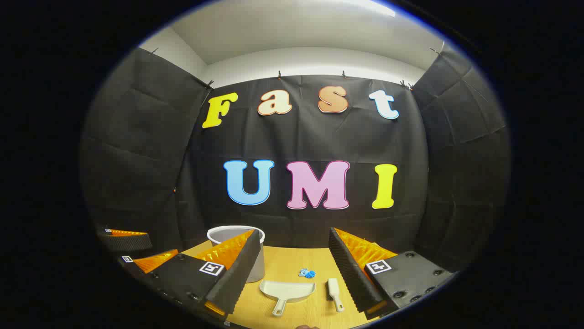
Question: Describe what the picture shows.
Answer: A fisheye view shows a gripper's jaws over a table with a dustpan, a small brush, a pale bin and a small blue item, in front of a dark backdrop with colourful letters reading "Fast UMI".

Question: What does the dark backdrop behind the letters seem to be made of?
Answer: It seems to be made of black fabric.

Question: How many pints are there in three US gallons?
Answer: There are 24 US pints in three US gallons.

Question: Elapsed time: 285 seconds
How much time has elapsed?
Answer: 285 seconds

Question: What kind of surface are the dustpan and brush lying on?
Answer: A light wooden-looking tabletop

Question: Say which is more distant from the camera: the spot at 202,87 or the spot at pixel 305,272.
Answer: the spot at 202,87

